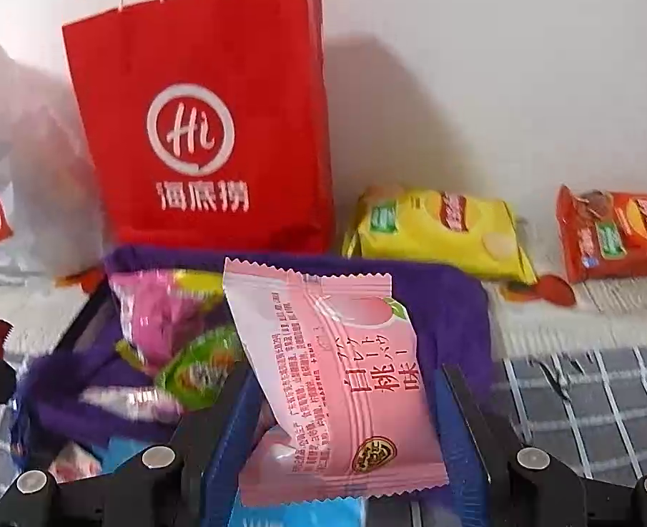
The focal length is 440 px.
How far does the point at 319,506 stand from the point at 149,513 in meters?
0.16

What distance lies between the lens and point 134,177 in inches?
15.52

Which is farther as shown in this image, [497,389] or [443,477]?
[497,389]

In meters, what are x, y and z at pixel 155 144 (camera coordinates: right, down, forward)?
(-0.153, -0.107, 0.369)

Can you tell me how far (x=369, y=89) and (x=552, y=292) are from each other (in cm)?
28.8

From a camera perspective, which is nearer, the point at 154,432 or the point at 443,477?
the point at 443,477

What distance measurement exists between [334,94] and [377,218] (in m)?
0.15

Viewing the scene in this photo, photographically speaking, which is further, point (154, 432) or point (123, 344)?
point (123, 344)

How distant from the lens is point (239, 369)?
0.364 feet

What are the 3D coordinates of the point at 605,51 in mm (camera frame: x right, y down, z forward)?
(317, -242, 384)

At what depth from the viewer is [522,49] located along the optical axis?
40.3 cm

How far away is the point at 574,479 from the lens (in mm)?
65

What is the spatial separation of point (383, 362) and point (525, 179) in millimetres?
461

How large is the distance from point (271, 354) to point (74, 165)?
0.42 metres

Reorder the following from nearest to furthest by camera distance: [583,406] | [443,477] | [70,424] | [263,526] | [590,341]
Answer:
[443,477] → [263,526] → [70,424] → [583,406] → [590,341]

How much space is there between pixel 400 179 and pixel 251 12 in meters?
0.28

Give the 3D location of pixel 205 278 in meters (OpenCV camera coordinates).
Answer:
(-0.092, 0.011, 0.336)

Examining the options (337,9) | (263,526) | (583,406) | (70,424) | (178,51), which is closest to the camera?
(263,526)

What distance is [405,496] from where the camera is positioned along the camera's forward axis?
9.83 inches

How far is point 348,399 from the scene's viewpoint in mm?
99

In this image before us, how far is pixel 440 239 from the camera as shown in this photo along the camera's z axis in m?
0.41

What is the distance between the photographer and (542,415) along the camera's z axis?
28.2 centimetres

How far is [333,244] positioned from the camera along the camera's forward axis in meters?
0.46
